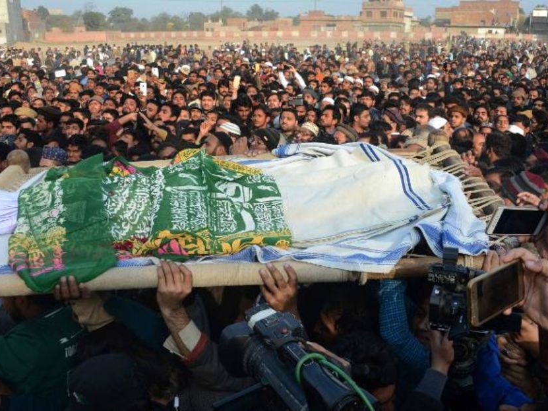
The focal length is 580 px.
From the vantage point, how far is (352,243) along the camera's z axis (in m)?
2.67

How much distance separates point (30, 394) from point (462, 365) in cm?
172

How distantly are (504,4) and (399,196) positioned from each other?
64.7 m

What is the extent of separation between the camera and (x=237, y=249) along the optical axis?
2.68 m

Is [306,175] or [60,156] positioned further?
[60,156]

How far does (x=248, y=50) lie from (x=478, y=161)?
86.7 feet

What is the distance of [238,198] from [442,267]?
133 cm

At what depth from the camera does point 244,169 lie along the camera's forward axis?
3.34 m

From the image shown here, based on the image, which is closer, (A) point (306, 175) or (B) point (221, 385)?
(B) point (221, 385)

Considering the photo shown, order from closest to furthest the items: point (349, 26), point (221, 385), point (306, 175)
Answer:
1. point (221, 385)
2. point (306, 175)
3. point (349, 26)

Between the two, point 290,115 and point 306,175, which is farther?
point 290,115

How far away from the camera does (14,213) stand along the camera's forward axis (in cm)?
279

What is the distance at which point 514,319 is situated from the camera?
2044mm

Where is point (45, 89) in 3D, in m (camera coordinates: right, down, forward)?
(-4.31, -2.19, 11.15)

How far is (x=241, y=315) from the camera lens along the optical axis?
296 centimetres

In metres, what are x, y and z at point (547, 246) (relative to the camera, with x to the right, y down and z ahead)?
(1.13, 0.17, 2.37)

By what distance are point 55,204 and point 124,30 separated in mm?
71860

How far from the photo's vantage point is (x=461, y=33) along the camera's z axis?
152 feet

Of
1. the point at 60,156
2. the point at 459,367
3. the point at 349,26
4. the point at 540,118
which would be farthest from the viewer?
the point at 349,26

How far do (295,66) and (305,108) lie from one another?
12545 mm

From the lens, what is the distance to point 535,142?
279 inches

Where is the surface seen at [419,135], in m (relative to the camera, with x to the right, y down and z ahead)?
(1.56, -0.75, 6.22)

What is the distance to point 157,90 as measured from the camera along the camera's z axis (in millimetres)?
10012
